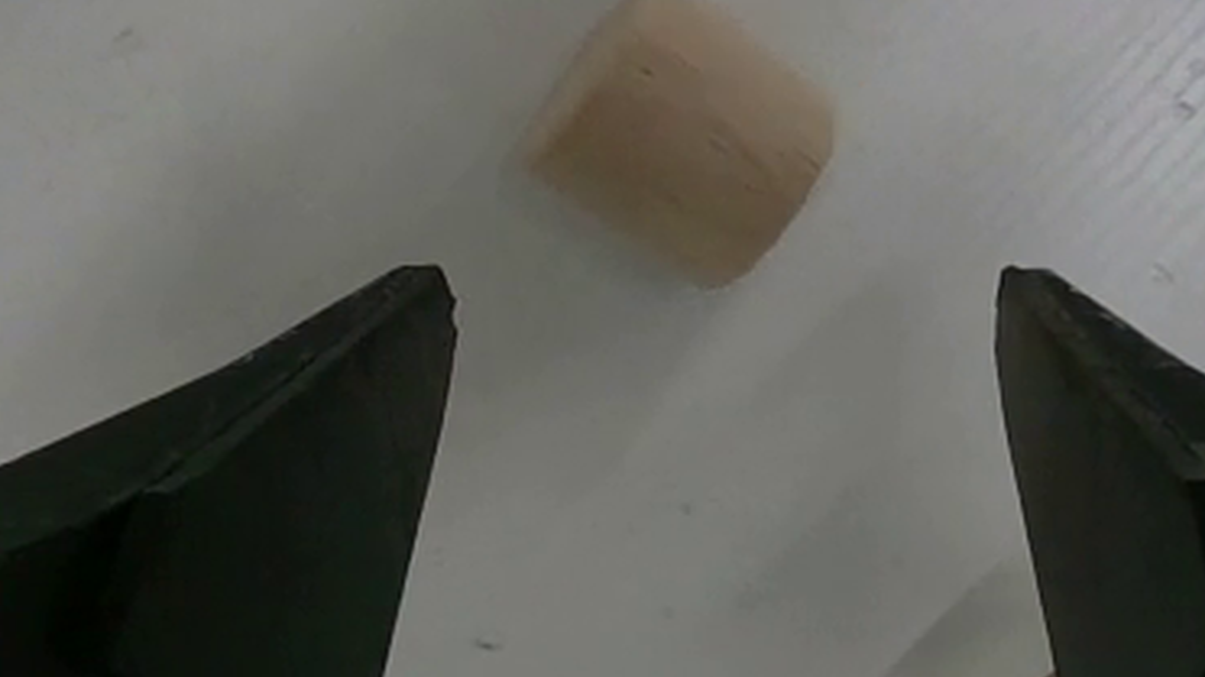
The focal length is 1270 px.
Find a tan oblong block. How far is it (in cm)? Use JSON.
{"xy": [678, 131], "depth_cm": 16.1}
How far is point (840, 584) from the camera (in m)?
0.201
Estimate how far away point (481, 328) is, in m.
0.181
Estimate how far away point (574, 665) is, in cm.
20.0
